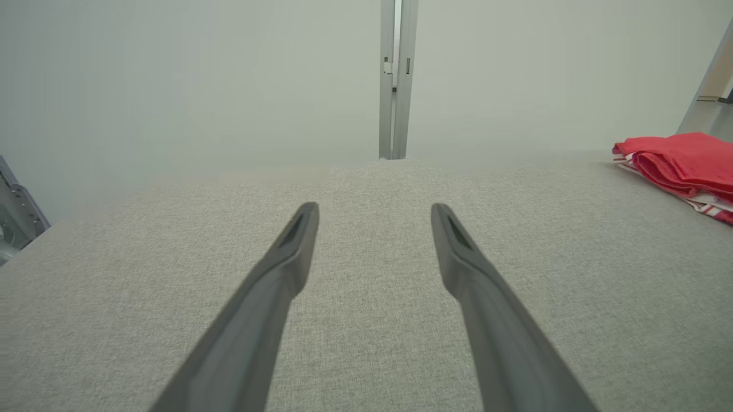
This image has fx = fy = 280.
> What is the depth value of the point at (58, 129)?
65.1 centimeters
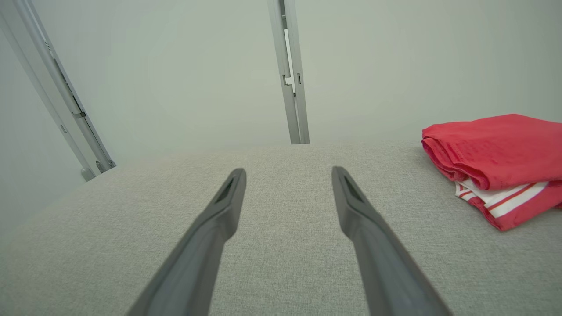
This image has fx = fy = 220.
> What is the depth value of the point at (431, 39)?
61.0 centimeters
